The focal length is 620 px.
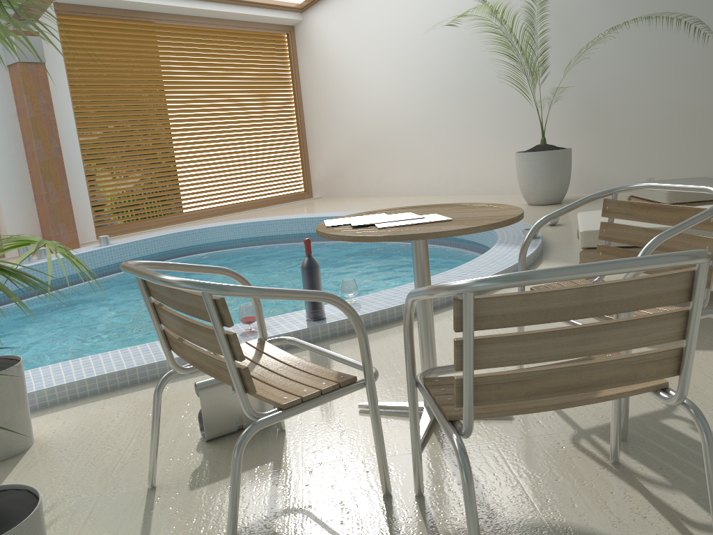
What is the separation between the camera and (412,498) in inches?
68.5

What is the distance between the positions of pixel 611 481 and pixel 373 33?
29.8 feet

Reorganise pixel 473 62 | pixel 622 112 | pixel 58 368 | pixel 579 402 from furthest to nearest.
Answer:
pixel 473 62 → pixel 622 112 → pixel 58 368 → pixel 579 402

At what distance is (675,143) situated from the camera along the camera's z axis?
7.33m

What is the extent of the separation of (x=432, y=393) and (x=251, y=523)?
0.64 meters

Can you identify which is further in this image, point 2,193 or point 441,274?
point 2,193

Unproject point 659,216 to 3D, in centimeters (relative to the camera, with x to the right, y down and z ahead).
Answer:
(108, -18, 220)

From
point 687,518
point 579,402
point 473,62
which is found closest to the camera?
point 579,402

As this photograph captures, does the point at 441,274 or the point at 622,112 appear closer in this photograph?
the point at 441,274

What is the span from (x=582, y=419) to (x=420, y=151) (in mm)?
7901

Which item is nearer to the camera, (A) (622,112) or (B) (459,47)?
(A) (622,112)

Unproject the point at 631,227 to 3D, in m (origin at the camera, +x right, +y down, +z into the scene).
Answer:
(1.03, -0.15, 2.32)

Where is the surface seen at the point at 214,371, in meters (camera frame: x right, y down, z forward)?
(-0.37, 0.27, 1.61)

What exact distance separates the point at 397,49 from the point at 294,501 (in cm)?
876

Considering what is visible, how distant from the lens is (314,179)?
11251 millimetres

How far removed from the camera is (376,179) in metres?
10.3

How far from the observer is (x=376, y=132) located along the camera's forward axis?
33.2 feet

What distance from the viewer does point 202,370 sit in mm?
1680

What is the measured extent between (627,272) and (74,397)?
2.41m

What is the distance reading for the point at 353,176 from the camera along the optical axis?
34.9ft

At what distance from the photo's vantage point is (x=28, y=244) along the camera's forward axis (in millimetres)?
2398

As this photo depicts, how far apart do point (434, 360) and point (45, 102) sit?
22.0 feet

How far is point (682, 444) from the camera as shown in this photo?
1879 millimetres
